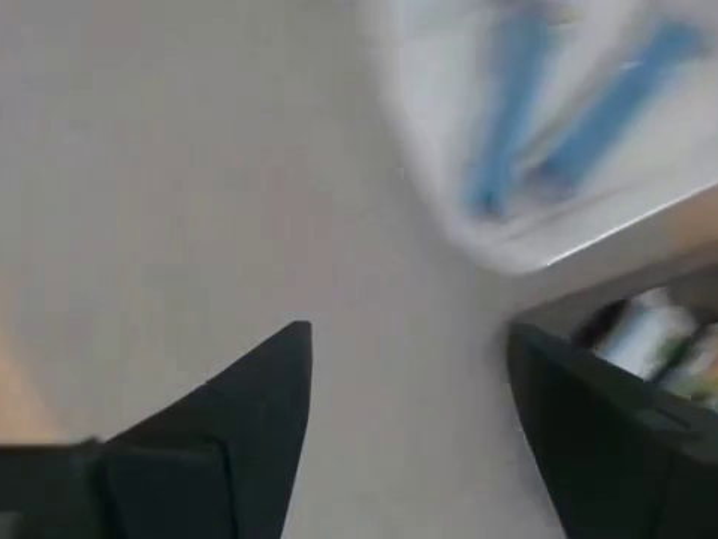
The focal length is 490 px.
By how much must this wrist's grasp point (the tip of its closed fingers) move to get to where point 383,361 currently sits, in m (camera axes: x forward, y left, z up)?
(0.158, -0.004, -0.032)

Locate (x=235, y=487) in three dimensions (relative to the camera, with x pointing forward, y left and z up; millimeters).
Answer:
(69, 18, -31)

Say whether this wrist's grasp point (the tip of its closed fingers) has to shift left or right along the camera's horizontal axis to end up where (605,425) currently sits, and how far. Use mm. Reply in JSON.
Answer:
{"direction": "right", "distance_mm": 27}

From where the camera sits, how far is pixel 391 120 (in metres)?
0.265

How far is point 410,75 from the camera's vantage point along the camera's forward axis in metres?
0.265

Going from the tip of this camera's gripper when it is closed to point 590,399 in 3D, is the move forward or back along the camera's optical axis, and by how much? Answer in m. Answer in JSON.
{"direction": "back", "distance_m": 0.035}

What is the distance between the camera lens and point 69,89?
9.90 inches

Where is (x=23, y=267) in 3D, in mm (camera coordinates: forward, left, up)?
(251, 177, 1)

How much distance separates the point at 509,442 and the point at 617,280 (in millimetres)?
111

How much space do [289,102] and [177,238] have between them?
9.5 centimetres

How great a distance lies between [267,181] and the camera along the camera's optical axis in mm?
260

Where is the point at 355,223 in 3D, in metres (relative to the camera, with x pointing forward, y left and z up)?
(0.264, 0.002, 0.025)

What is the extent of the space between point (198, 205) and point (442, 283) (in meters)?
0.139

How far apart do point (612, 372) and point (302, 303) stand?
19.7cm

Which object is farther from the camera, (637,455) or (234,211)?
(234,211)

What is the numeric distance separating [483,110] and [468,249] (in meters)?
0.076

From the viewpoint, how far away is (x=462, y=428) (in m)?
0.272

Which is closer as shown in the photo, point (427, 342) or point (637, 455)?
point (637, 455)

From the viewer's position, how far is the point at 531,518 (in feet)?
0.911

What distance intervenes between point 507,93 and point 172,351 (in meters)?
0.222

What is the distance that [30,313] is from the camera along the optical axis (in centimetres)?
25.2

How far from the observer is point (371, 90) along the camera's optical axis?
264 millimetres

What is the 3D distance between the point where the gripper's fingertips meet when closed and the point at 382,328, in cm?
15.8

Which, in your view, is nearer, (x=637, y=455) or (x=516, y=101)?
(x=637, y=455)

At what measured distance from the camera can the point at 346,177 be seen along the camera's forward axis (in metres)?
0.264
